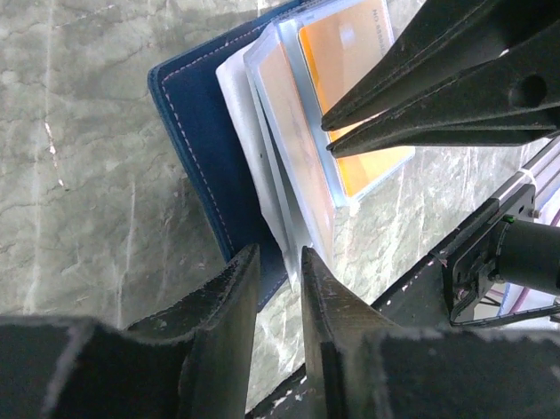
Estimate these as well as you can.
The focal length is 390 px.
Where is the navy blue bifold card holder located at 182,82 relative to the orange-gold credit card located at 345,41 in the image, left or right?
Answer: left
Looking at the orange-gold credit card located at 345,41, would the navy blue bifold card holder located at 182,82 have to come closer to the camera or go farther from it to end up there?
Answer: farther
